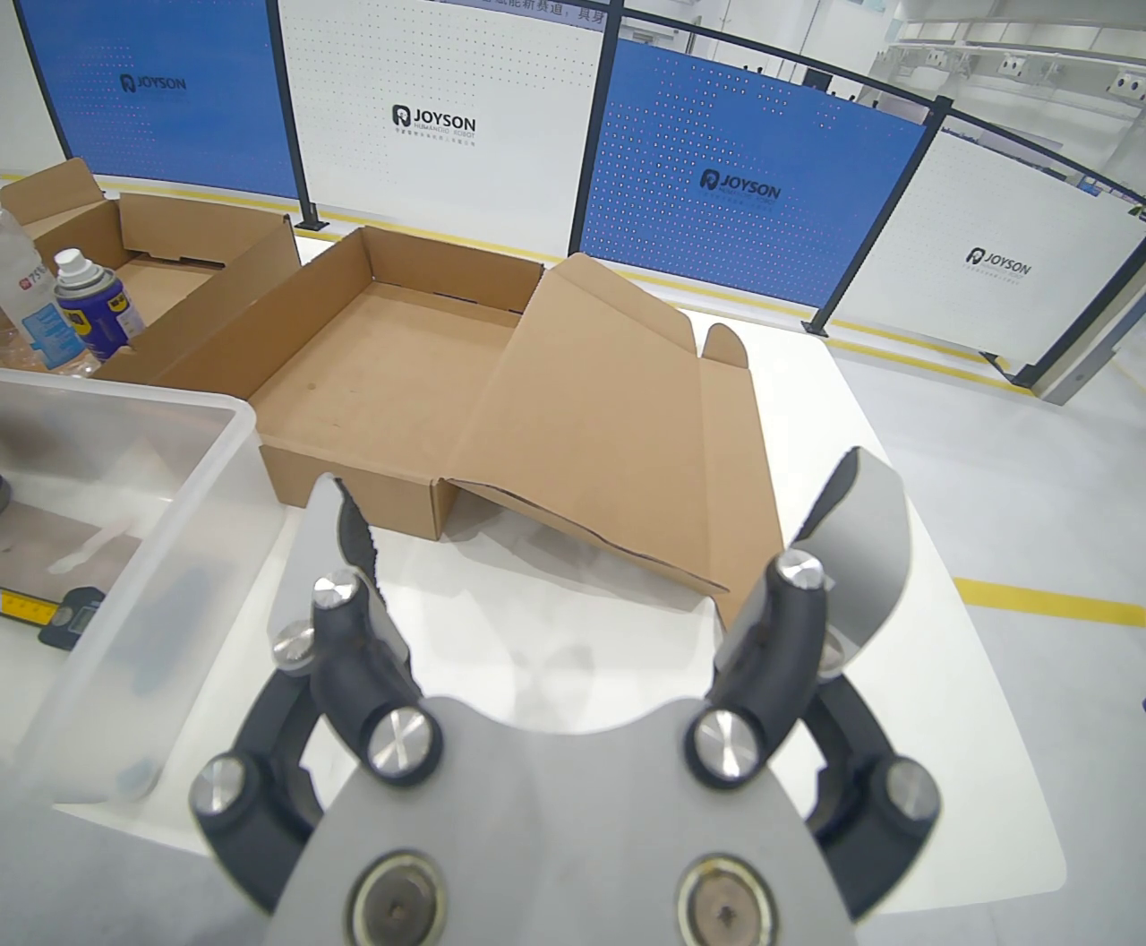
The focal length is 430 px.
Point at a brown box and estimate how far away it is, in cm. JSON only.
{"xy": [391, 365], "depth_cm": 41.6}
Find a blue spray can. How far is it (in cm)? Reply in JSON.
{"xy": [105, 316], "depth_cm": 29.3}
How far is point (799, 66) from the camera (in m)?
1.871
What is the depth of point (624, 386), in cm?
40.0
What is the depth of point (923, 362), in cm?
238.4
